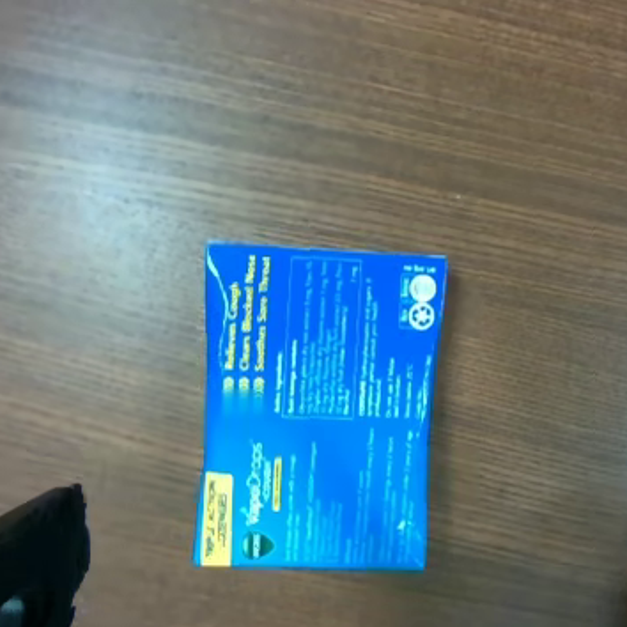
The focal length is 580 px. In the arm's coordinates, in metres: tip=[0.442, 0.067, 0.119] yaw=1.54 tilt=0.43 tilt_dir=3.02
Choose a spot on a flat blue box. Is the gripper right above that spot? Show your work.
Flat blue box: at (323, 410)
Spot straight below the gripper: (351, 405)
Error right in the picture: about -0.009 m
Error up in the picture: about -0.001 m
Picture right, in the arm's axes = (cos(yaw), sin(yaw)) = (cos(1.54), sin(1.54)) = (0.031, 1.000)
Picture up, in the arm's axes = (-sin(yaw), cos(yaw)) = (-1.000, 0.031)
Move = error right * picture right + error up * picture up = -0.009 * (0.031, 1.000) + (-0.001) * (-1.000, 0.031) = (0.001, -0.009) m
Goal = tip + move = (0.442, 0.067) + (0.001, -0.009) = (0.443, 0.058) m
Length of the move = sqrt(0.001^2 + (-0.009)^2) = 0.009 m
Lined up (within 0.02 m)? 0.009 < 0.02, so yes
